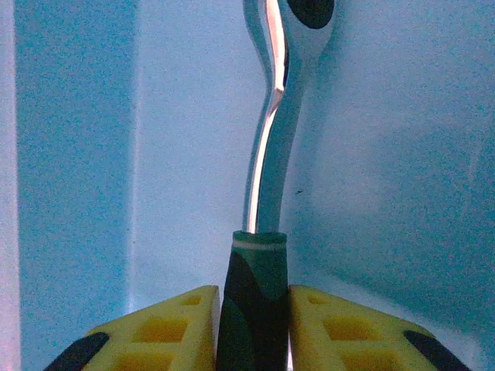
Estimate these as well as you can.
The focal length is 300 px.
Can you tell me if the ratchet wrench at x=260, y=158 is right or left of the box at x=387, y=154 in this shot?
Left.

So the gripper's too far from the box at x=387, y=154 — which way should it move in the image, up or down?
Up.

